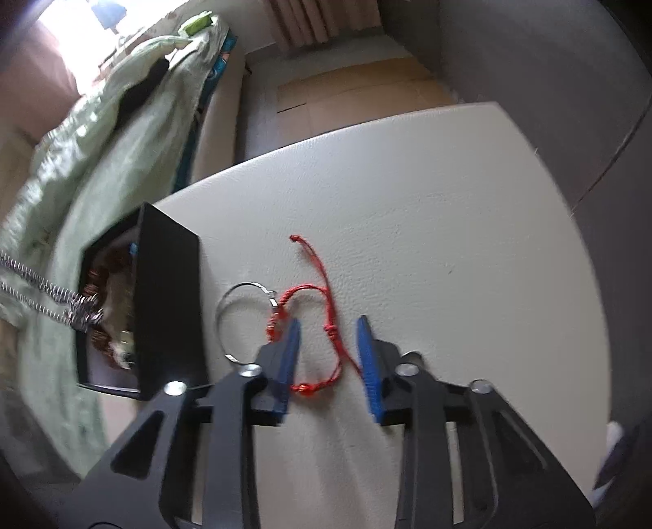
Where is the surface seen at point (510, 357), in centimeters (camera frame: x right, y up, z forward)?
(10.0, -5.2, 10.2)

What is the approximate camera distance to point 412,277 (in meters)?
0.132

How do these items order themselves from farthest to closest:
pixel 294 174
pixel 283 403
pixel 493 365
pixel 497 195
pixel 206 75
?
pixel 206 75 > pixel 294 174 > pixel 497 195 > pixel 493 365 > pixel 283 403

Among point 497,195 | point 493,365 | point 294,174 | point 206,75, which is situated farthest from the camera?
point 206,75

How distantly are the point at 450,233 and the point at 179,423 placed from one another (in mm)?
154

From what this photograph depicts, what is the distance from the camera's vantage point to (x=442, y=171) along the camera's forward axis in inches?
5.74

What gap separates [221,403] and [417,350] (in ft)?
0.320

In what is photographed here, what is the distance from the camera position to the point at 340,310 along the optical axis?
0.448ft

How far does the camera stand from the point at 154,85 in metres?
0.414

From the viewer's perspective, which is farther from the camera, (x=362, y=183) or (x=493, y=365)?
(x=362, y=183)

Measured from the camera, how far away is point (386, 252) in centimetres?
14.0

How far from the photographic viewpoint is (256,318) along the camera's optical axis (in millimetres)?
147

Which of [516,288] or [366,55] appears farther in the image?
[366,55]

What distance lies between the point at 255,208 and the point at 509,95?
715 mm

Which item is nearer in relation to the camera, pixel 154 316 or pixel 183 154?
pixel 154 316

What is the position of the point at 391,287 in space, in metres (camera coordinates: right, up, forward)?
(0.035, -0.014, 0.133)

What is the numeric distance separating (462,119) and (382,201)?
0.342 ft

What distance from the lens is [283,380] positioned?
0.254 ft

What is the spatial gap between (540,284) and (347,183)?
14.1 cm

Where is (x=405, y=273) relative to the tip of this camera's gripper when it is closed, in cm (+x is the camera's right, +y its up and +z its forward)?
(4.2, 3.0, 0.4)

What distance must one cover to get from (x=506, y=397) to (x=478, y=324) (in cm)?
4.7

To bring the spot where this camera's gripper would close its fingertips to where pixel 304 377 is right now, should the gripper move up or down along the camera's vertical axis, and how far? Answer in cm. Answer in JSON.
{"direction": "down", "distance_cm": 2.8}

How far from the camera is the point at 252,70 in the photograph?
1.132 metres

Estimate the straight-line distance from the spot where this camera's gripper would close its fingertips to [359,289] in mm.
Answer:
28

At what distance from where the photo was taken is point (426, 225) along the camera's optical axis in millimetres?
139

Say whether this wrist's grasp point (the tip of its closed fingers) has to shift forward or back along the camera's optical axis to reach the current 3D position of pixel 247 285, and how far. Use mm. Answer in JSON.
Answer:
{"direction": "forward", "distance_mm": 27}

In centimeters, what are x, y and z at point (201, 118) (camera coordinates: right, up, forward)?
(-35.6, 40.8, 56.4)
